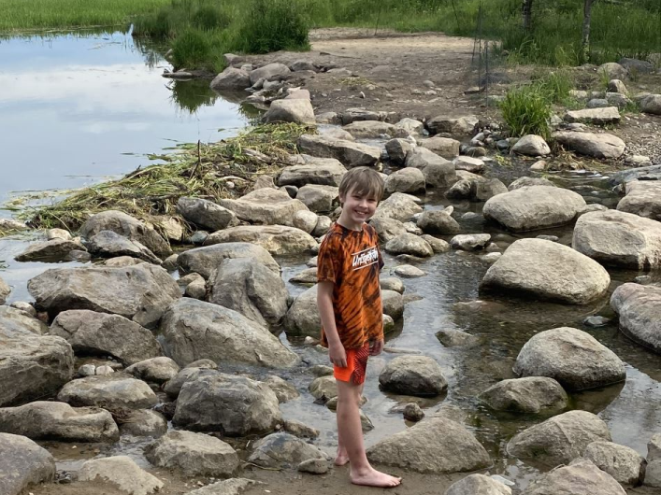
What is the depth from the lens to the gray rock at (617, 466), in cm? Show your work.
Opposite edges: (588, 443), (642, 480)
True size across the line of sight: about 30.4 cm
Apparent size = sqrt((642 - 588)^2 + (480 - 443)^2) = 65 px
Focal length: about 960 px
Distance from the camera = focal length * true size / apparent size = 960 * 30.4 / 65 = 449.0 cm
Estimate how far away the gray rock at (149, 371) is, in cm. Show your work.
Opposite edges: (130, 374), (176, 362)
True size across the line of sight: about 28.5 cm
Apparent size = sqrt((176 - 130)^2 + (374 - 362)^2) = 48 px
Distance from the camera = focal length * true size / apparent size = 960 * 28.5 / 48 = 570.0 cm
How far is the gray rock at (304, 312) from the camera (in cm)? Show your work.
Opposite edges: (314, 285), (314, 338)
True size across the line of sight: about 35.9 cm
Apparent size = 338 - 285 = 53 px
Distance from the camera = focal length * true size / apparent size = 960 * 35.9 / 53 = 650.3 cm
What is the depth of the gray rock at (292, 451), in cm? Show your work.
Opposite edges: (249, 455), (327, 457)
True size across the line of sight: about 38.3 cm
Apparent size = sqrt((327 - 249)^2 + (457 - 455)^2) = 78 px
Distance from the camera = focal length * true size / apparent size = 960 * 38.3 / 78 = 471.4 cm
